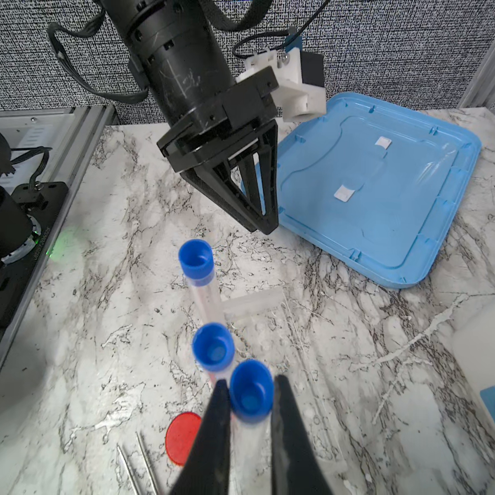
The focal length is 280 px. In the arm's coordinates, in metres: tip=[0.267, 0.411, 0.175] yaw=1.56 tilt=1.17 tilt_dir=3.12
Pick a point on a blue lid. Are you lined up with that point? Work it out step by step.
Blue lid: pixel (249, 389)
Where the gripper would land if lowered straight down: (242, 395)
Offset right in the picture ~ 0.002 m
Offset up in the picture ~ 0.000 m
Picture right, in the arm's axes = (cos(yaw), sin(yaw)) = (cos(1.56), sin(1.56)) = (0.011, 1.000)
Picture up, in the arm's axes = (-sin(yaw), cos(yaw)) = (-1.000, 0.011)
Move = offset right * picture right + offset up * picture up = 0.002 * (0.011, 1.000) + 0.000 * (-1.000, 0.011) = (0.000, 0.002) m
Goal = tip + move = (0.267, 0.411) + (0.000, 0.002) = (0.267, 0.413) m
Distance to move = sqrt(0.000**2 + 0.002**2) = 0.002 m
Lined up (within 0.02 m)? 0.002 < 0.02, so yes
